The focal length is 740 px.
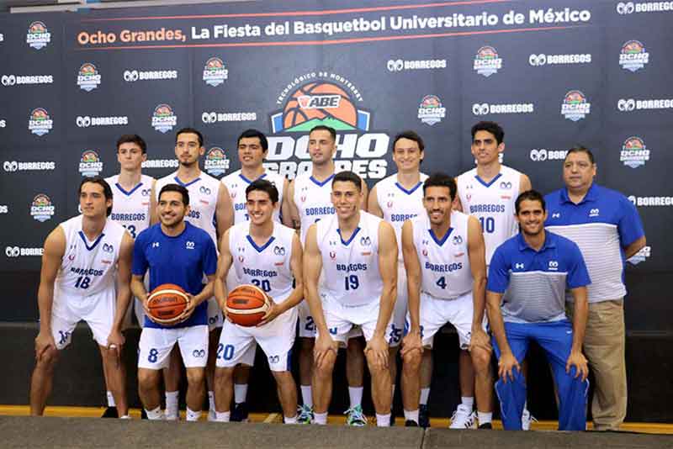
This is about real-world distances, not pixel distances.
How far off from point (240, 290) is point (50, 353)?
1337 mm

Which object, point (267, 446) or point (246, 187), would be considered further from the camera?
point (246, 187)

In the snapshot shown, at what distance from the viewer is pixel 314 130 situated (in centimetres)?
477

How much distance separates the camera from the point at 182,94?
5.77m

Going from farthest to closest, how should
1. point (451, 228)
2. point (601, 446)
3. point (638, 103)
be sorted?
point (638, 103) > point (451, 228) > point (601, 446)

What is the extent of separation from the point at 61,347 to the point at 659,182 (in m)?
4.14

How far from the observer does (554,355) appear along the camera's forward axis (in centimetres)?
412

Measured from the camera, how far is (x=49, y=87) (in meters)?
5.85

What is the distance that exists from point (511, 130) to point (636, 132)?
0.85 metres

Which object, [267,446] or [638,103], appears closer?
[267,446]

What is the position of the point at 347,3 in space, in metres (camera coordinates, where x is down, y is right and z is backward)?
(-1.65, 0.08, -5.52)

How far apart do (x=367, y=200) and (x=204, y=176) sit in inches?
43.9

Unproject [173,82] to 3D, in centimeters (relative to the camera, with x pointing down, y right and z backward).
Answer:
(-110, -127, -577)

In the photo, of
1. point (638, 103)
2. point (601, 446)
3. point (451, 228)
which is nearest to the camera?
point (601, 446)

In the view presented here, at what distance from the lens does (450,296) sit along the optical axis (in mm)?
4383

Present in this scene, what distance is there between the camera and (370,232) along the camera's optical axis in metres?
4.33

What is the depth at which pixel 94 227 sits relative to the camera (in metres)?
4.55

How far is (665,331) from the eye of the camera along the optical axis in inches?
200

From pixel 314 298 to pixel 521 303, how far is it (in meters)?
1.17

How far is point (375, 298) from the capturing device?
4406 millimetres

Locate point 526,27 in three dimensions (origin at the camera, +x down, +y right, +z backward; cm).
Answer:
(-141, 136, -531)

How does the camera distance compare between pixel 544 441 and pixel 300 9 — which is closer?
pixel 544 441

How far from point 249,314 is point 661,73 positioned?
3.32 meters
